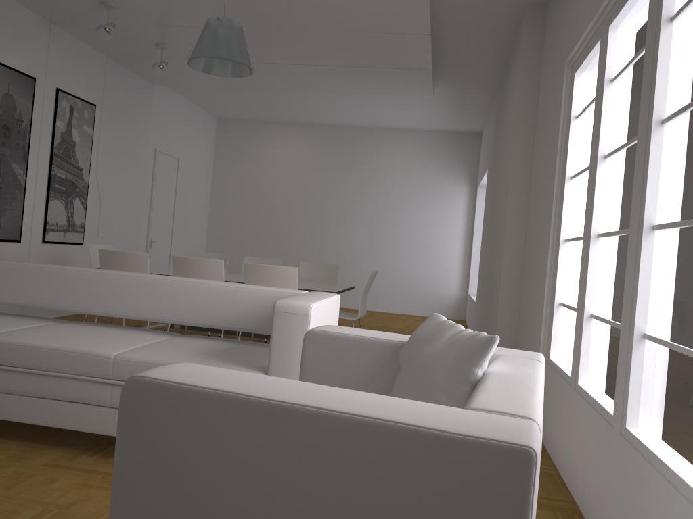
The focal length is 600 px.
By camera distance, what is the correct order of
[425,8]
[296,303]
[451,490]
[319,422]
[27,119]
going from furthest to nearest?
1. [27,119]
2. [425,8]
3. [296,303]
4. [319,422]
5. [451,490]

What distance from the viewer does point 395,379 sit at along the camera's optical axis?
1.85 m

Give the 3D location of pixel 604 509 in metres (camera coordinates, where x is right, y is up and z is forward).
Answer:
(1.05, -1.07, 2.43)

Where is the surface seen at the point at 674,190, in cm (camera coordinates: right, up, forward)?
(116, 20, 212)

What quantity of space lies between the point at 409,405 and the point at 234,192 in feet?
36.5

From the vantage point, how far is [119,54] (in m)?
7.59

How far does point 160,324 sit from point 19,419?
332 cm

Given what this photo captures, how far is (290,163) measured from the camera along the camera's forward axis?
11721 mm

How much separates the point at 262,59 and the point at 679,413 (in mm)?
6401

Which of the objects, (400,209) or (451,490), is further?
(400,209)

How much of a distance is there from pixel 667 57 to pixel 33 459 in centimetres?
323

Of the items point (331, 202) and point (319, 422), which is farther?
point (331, 202)

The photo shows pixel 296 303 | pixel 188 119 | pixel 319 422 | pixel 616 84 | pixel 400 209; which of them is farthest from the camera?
pixel 400 209

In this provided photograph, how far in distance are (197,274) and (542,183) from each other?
9.78 feet

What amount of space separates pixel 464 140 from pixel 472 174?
65 centimetres

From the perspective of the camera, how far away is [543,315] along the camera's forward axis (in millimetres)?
3981

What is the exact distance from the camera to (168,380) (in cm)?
114

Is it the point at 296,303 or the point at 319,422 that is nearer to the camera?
the point at 319,422

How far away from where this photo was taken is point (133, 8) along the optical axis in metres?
5.98

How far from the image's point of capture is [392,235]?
1139cm

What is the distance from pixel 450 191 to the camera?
11.2m

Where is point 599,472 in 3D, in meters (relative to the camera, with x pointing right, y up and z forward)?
(1.07, -0.96, 2.55)

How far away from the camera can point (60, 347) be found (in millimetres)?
2906
